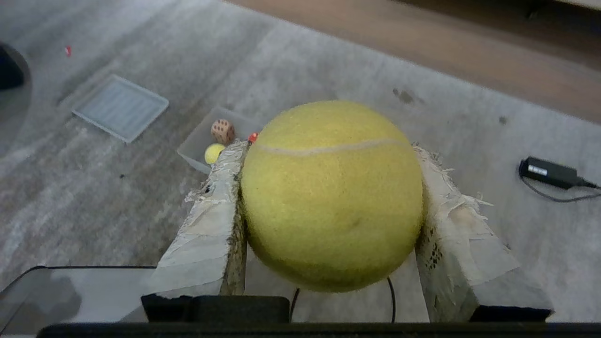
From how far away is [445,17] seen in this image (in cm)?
112.3

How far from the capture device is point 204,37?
1125 mm

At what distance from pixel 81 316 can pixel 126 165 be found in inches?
20.27

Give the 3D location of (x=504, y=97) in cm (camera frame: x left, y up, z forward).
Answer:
(-62.7, 22.7, 91.4)

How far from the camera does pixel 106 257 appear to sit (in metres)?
0.725

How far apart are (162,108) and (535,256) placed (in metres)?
1.090

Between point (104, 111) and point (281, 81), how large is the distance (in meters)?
0.575

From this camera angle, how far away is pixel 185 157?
78.8 centimetres

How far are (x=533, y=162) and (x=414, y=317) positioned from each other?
20.06 inches

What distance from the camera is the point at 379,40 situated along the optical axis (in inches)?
42.43

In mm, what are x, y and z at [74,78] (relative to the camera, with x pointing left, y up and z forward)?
(790, 328, 1047)

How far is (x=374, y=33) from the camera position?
1100mm

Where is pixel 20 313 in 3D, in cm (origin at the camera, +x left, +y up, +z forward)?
(40.5, -20.6, 43.8)

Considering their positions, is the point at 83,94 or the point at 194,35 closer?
the point at 83,94

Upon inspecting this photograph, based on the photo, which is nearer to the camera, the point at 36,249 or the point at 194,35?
the point at 36,249

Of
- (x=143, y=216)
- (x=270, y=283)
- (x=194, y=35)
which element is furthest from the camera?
(x=194, y=35)

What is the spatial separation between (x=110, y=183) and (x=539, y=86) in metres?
1.324

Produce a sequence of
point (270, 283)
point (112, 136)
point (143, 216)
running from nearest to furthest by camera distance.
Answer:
1. point (270, 283)
2. point (143, 216)
3. point (112, 136)

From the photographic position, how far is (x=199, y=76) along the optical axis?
1018 mm

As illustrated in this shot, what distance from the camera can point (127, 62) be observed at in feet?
3.530

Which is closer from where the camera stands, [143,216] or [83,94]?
[143,216]

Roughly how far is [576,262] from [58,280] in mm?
1021

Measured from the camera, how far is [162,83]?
39.81 inches
